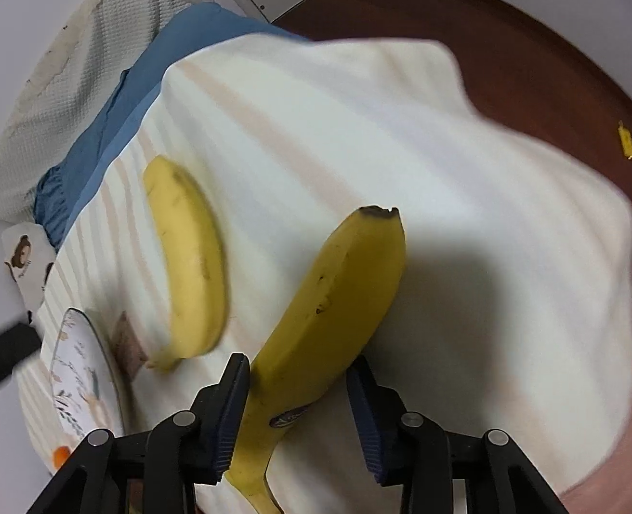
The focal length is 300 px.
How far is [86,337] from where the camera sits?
184 millimetres

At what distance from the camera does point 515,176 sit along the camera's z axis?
0.104m

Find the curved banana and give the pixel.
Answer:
[190, 266]

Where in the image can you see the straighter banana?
(333,306)

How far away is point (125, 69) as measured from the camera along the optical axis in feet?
3.014

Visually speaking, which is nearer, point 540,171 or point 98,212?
point 540,171

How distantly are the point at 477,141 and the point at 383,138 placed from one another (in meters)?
0.044

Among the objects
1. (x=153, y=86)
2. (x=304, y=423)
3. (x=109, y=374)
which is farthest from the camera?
(x=153, y=86)

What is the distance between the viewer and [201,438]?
6.6 centimetres

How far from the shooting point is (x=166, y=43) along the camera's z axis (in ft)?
2.613

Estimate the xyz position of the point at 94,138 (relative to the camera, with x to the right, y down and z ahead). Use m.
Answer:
(-0.881, -0.513, 0.892)

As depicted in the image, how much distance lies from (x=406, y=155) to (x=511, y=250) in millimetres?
60

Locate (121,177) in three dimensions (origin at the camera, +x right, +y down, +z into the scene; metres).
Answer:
(-0.160, -0.071, 0.205)

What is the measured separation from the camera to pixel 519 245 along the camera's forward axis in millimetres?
100

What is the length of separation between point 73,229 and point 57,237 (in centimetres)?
103.6

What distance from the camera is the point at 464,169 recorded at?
0.114 meters

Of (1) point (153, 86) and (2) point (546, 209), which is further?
(1) point (153, 86)

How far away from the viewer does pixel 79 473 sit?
0.132 ft

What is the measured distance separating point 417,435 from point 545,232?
0.308ft
